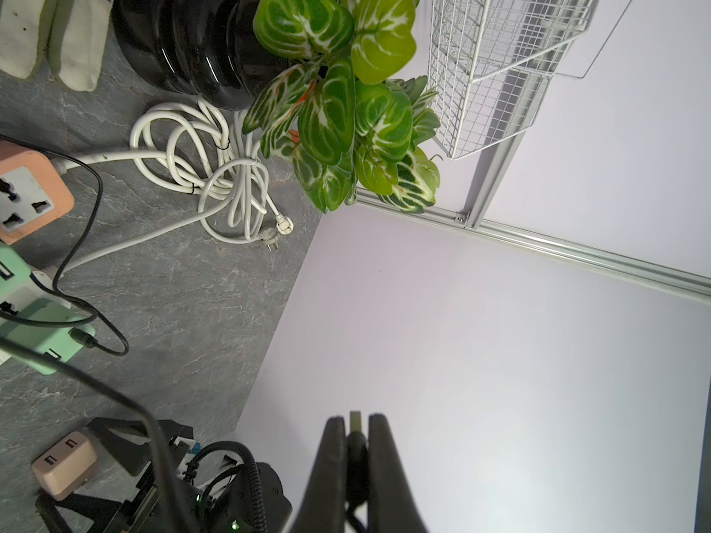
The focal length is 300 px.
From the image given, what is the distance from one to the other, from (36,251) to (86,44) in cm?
16.4

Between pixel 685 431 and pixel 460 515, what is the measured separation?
487mm

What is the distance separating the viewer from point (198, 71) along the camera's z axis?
0.25m

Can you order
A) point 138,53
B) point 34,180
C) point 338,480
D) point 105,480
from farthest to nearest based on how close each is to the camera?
point 105,480
point 138,53
point 34,180
point 338,480

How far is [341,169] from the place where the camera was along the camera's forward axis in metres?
0.20

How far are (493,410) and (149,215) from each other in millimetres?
742

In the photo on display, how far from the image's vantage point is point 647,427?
2.106ft

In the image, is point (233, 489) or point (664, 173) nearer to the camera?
point (233, 489)

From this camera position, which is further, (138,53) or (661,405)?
(661,405)

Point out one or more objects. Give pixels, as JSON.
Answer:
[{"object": "cable plug", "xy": [354, 418]}]

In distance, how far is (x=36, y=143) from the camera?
22.7cm

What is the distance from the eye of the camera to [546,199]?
628 millimetres

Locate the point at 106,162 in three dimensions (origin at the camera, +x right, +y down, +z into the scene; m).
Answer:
(-0.238, -0.093, 0.278)

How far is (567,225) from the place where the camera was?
677 millimetres

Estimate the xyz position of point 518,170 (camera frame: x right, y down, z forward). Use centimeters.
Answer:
(31.4, -17.3, 58.3)

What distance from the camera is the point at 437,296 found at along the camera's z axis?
0.77 metres

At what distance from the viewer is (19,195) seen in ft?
0.67

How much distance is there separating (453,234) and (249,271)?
1.738 ft
